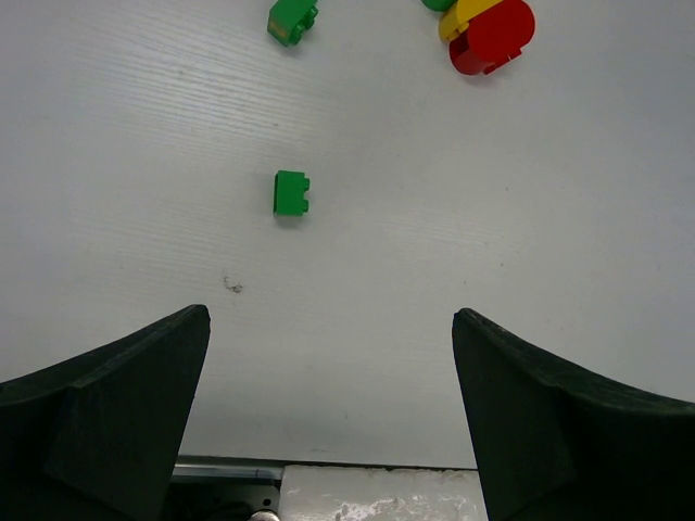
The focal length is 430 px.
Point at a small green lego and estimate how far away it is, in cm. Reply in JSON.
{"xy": [293, 16], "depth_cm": 29.1}
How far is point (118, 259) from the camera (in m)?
0.307
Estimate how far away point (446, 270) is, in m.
0.368
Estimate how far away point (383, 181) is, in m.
0.348
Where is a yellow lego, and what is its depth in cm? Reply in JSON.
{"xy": [454, 22], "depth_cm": 32.4}
